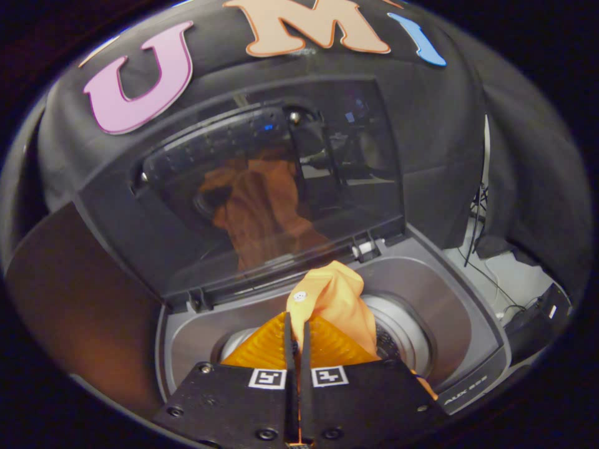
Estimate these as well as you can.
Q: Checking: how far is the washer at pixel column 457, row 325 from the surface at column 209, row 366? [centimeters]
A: 22.0 cm
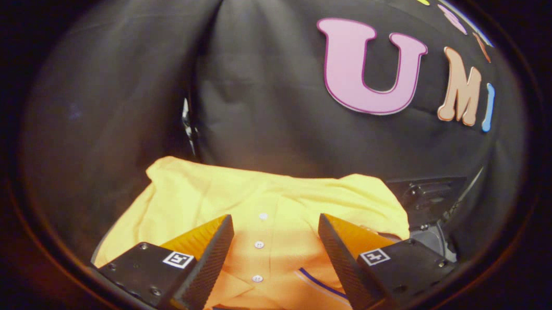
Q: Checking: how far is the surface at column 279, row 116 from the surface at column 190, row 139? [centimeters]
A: 27.0 cm
